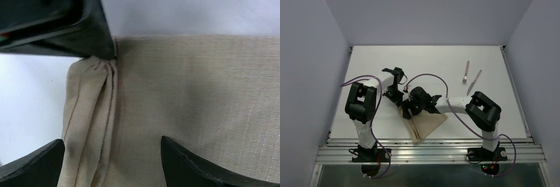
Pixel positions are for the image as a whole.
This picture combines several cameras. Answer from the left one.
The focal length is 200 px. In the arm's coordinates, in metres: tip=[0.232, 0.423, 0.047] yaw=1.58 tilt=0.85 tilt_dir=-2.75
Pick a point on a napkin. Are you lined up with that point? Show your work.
Napkin: at (199, 85)
Spot straight below the gripper: (120, 138)
Error right in the picture ≈ 0.059 m
Error up in the picture ≈ 0.041 m
Picture right, in the arm's axes = (cos(yaw), sin(yaw)) = (cos(1.58), sin(1.58)) = (-0.009, 1.000)
Picture up, in the arm's axes = (-sin(yaw), cos(yaw)) = (-1.000, -0.009)
Move = error right * picture right + error up * picture up = 0.059 * (-0.009, 1.000) + 0.041 * (-1.000, -0.009) = (-0.042, 0.059) m
Target = tip + move = (0.232, 0.423) + (-0.042, 0.059) = (0.190, 0.482) m
Distance to move = sqrt((-0.042)^2 + 0.059^2) = 0.072 m
Lined up (within 0.02 m)? 0.072 >= 0.02, so no
